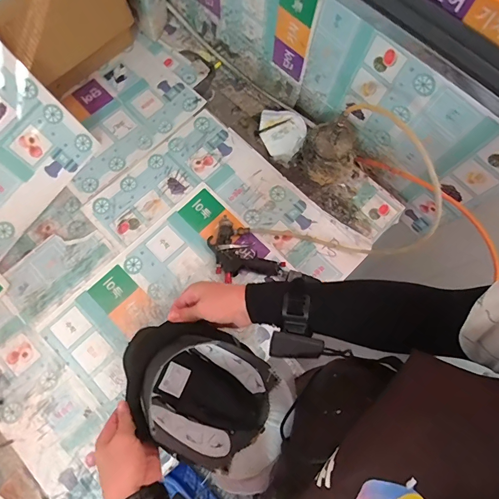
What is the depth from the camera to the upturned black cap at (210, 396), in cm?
53.0
